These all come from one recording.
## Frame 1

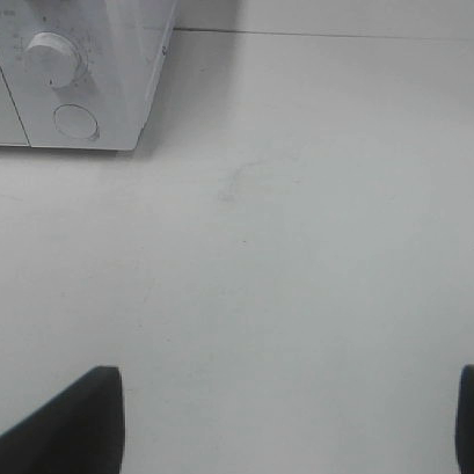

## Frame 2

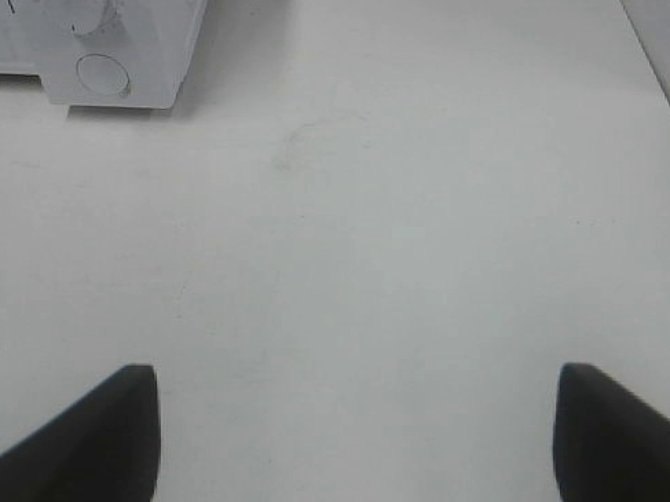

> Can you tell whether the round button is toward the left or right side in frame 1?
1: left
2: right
1
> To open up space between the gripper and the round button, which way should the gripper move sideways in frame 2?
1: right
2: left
1
